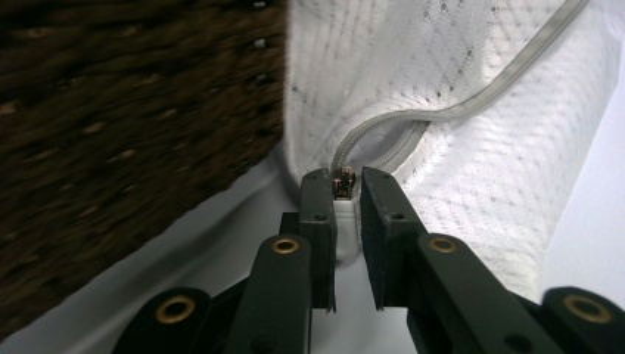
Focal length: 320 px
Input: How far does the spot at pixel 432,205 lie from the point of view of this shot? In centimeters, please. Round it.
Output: Estimated at 16 centimeters.
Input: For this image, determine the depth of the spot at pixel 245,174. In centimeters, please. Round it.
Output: 12 centimeters, roughly.
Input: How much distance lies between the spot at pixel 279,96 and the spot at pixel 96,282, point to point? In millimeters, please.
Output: I'd say 83 millimeters.
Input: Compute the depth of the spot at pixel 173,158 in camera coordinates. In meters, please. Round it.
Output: Roughly 0.09 meters from the viewpoint.
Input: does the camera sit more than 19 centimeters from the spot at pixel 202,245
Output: No.
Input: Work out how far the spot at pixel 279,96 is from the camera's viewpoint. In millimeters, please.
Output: 104 millimeters from the camera.
